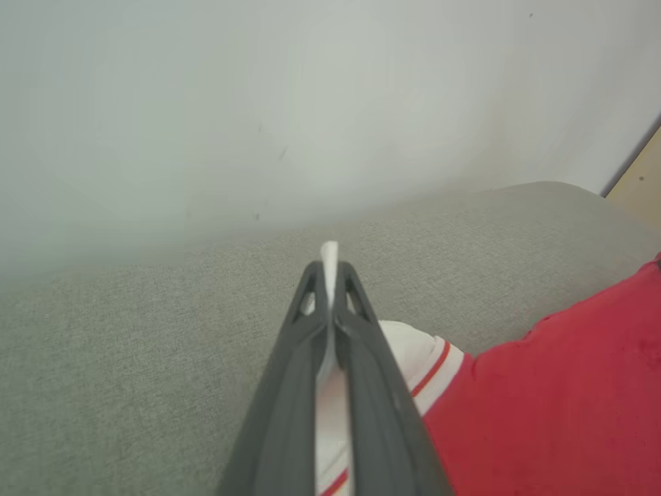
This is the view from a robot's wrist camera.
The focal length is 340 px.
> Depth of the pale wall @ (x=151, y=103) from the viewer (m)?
I'd estimate 0.293 m.
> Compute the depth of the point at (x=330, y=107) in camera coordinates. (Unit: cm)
Estimated at 38.8 cm.
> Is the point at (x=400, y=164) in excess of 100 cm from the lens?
Nope
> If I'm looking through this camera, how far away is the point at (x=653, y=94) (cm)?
The depth is 79.6 cm.
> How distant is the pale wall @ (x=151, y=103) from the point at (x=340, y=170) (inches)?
Approximately 9.4 in.
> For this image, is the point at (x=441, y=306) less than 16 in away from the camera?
Yep
